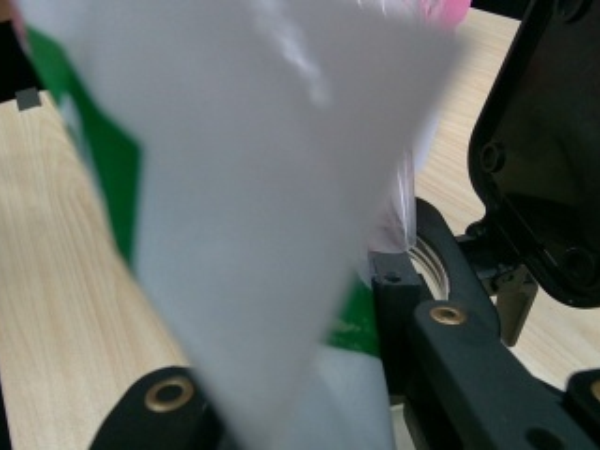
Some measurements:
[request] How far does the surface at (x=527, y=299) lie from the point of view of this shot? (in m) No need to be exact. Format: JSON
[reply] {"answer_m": 0.14}
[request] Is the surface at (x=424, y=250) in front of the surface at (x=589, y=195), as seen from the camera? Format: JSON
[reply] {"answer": false}
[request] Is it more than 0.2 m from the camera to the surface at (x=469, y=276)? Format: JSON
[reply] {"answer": false}
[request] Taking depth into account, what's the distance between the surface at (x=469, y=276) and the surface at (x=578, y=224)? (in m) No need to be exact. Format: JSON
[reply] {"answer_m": 0.03}
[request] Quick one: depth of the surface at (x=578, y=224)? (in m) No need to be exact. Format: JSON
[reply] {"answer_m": 0.10}
